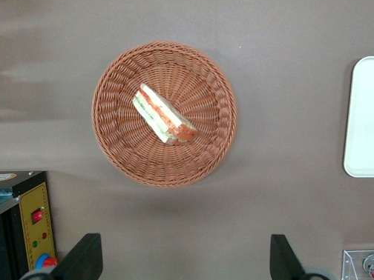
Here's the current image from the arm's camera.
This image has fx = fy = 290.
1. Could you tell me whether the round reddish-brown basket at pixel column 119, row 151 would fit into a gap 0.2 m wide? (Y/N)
N
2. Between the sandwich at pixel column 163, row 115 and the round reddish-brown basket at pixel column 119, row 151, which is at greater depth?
round reddish-brown basket
